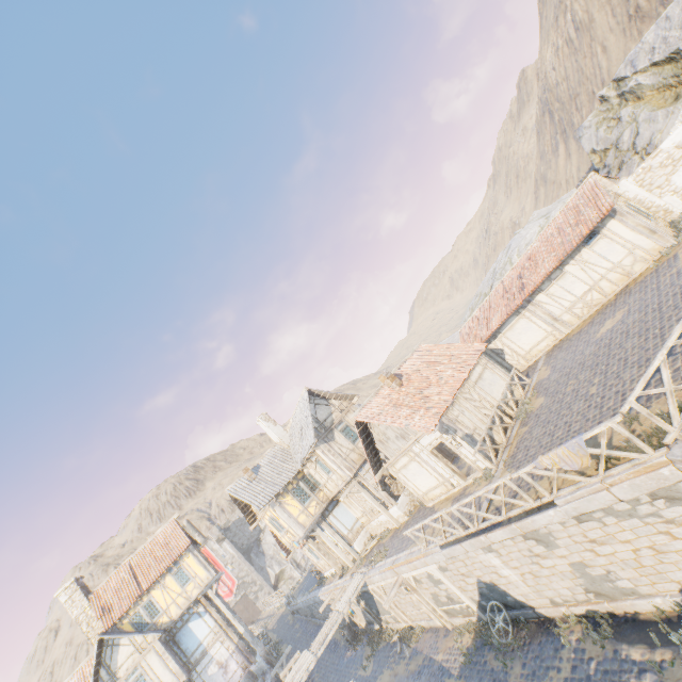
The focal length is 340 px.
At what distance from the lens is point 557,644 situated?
33.6ft

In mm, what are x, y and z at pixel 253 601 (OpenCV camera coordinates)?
(-13777, 40830, 53438)

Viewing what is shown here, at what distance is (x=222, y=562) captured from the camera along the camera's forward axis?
55250 mm

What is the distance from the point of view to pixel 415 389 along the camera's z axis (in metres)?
17.4

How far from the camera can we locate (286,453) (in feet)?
86.1

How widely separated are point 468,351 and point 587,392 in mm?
7481

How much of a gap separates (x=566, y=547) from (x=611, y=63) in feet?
178

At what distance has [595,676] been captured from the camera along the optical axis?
8.70 meters

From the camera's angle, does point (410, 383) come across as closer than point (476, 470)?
No

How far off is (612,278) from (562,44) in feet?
185

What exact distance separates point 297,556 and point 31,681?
8130 centimetres

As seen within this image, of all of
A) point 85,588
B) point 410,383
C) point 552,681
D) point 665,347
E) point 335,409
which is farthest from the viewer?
point 85,588

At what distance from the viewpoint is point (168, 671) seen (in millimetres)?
22250

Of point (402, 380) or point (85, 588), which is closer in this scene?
point (402, 380)

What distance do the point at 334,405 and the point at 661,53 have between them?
2663 centimetres

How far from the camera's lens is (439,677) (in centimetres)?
1366

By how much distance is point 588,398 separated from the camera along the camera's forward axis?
11602 mm

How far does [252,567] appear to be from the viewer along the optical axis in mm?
55969

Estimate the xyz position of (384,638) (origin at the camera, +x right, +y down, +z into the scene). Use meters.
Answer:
(2.53, 17.43, 19.95)

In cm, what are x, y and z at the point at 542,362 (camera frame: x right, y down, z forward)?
(1123, 122, 1897)

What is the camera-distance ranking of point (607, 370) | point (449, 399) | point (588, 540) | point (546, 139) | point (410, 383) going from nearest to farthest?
point (588, 540)
point (607, 370)
point (449, 399)
point (410, 383)
point (546, 139)

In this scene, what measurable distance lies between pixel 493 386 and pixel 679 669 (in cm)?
1115

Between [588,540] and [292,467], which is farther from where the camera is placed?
[292,467]
